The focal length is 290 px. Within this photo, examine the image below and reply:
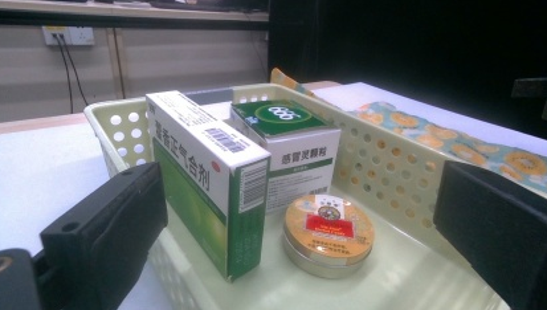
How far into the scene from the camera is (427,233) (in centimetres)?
24.1

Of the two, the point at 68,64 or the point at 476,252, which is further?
the point at 68,64

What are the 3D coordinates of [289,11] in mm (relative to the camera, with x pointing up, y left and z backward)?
(742, -82, -1477)

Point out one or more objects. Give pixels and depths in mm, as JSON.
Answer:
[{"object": "round gold tin", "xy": [329, 233], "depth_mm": 215}, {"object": "tall green-and-white medicine box", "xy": [209, 175], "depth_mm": 180}, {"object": "squarer green-topped box", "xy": [292, 146], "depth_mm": 237}]

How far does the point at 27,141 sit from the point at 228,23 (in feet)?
3.561

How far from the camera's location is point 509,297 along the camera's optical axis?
68mm

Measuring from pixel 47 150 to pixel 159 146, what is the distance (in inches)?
7.07

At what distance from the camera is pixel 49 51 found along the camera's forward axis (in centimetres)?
119.3

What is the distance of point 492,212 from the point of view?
0.240ft

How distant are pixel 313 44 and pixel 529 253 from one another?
1.606 meters

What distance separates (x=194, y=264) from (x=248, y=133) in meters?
0.115

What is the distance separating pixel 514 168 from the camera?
1.249 feet

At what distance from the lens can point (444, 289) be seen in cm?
20.8

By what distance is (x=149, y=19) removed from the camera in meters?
1.067

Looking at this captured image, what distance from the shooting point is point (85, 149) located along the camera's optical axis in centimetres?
33.7

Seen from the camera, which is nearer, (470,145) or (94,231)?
(94,231)

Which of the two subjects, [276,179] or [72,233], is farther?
[276,179]

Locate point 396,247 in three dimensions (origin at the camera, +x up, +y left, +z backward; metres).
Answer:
(-0.078, -0.104, -0.242)
